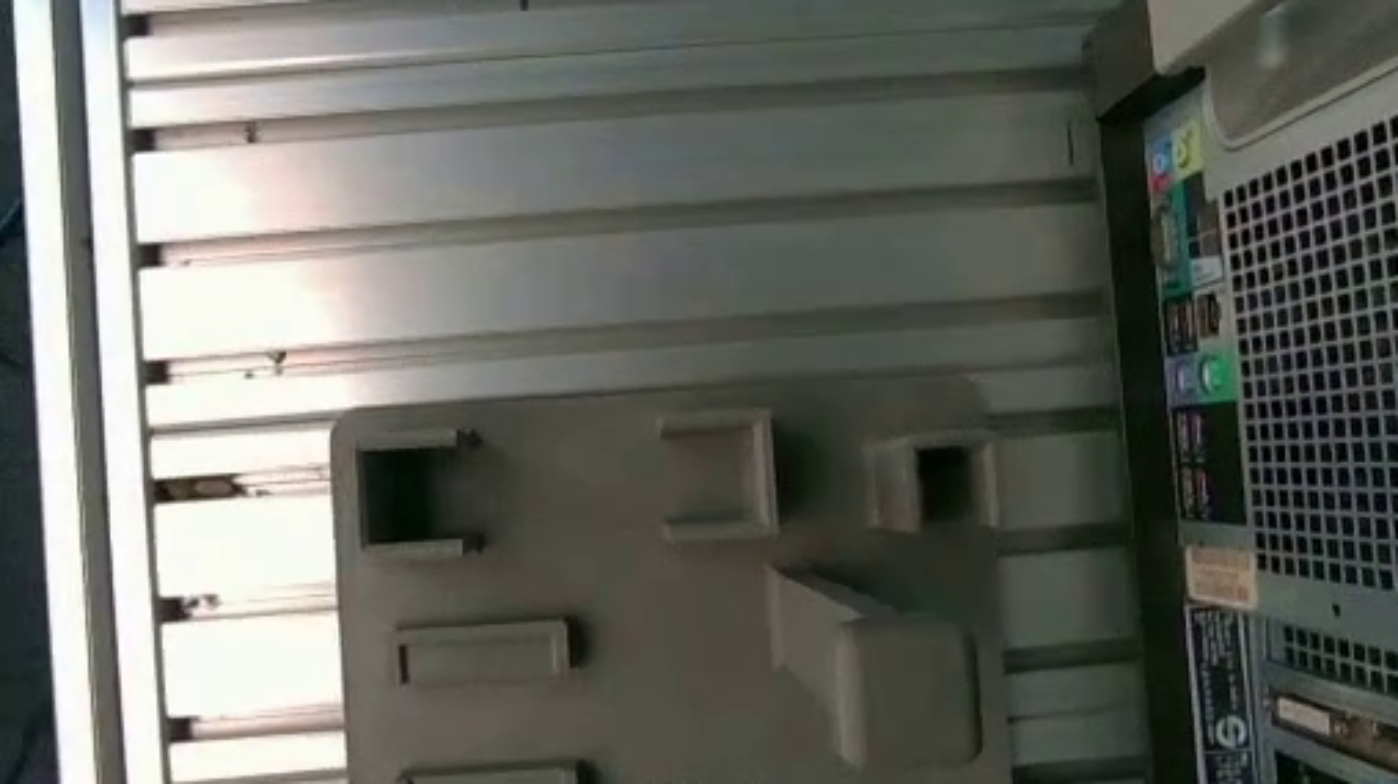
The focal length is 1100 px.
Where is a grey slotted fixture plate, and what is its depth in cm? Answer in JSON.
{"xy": [634, 557], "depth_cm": 35.8}
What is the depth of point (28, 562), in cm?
117.5
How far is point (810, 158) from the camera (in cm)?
37.2
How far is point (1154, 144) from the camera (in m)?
0.35
